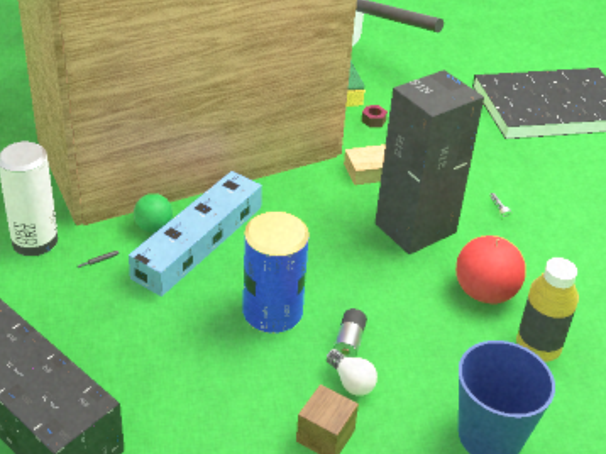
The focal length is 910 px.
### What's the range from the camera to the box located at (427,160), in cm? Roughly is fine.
101 centimeters

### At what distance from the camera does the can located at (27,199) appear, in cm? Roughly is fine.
100 centimeters

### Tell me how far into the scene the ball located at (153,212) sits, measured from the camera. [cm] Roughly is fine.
107 centimeters

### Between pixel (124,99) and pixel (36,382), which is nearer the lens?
Pixel (36,382)

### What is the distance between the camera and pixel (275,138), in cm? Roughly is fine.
116 centimeters

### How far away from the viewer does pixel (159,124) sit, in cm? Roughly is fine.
106 centimeters

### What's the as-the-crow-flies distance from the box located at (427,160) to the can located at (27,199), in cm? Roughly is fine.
44 centimeters

